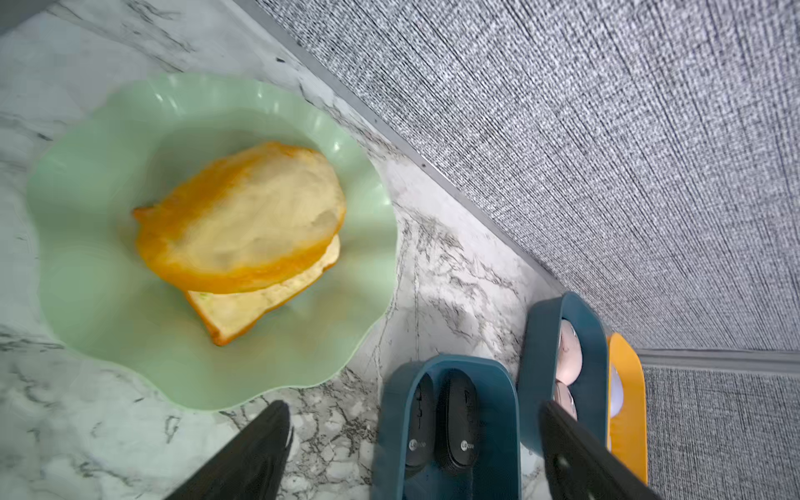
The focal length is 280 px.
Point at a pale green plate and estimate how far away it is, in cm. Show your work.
Location: (173, 122)
Edge pixels: (195, 74), (234, 405)
Size in pixels = √((234 − 195)² + (405 − 74)²) = 333 px
Actual size ≈ 21.0 cm
Distance from the camera = focal length × actual size / size in pixels = 280 × 21.0 / 333 = 17.7 cm
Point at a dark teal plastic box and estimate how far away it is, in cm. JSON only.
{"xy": [493, 481], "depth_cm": 31.1}
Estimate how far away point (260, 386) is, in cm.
17.9
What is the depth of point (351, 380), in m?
0.279
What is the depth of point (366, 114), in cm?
37.7
